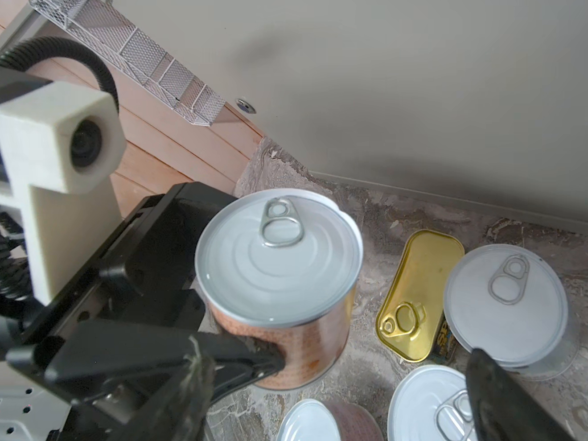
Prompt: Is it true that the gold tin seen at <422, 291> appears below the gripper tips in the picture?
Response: no

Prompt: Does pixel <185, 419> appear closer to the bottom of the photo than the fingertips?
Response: yes

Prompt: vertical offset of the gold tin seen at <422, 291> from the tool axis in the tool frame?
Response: 9.3 cm down

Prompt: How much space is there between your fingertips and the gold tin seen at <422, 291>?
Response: 17.5 cm

